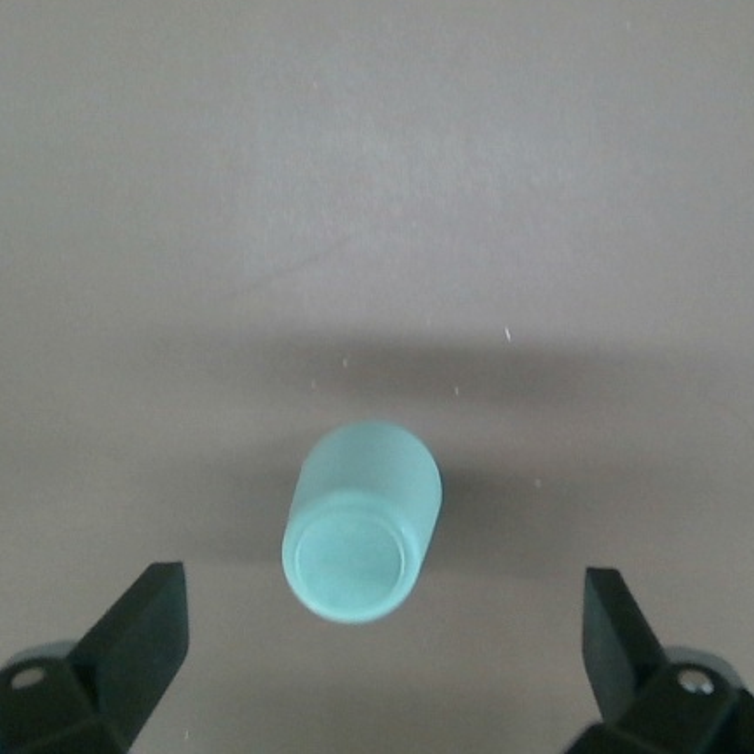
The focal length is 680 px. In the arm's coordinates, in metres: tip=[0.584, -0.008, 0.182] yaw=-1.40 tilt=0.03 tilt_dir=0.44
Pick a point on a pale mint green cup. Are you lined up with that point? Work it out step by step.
Pale mint green cup: at (361, 519)
Going straight down, the gripper lands at: (415, 423)
Gap right in the picture: about -0.020 m
Gap up in the picture: about -0.020 m
Picture right, in the arm's axes = (cos(yaw), sin(yaw)) = (cos(-1.40), sin(-1.40)) = (0.170, -0.985)
Picture up, in the arm's axes = (-sin(yaw), cos(yaw)) = (0.985, 0.170)
Move = gap right * picture right + gap up * picture up = -0.020 * (0.170, -0.985) + (-0.020) * (0.985, 0.170) = (-0.023, 0.016) m
New position = tip + move = (0.584, -0.008) + (-0.023, 0.016) = (0.561, 0.008) m
Length of the move = sqrt((-0.023)^2 + 0.016^2) = 0.028 m
Lined up (within 0.02 m)? 0.028 >= 0.02, so no
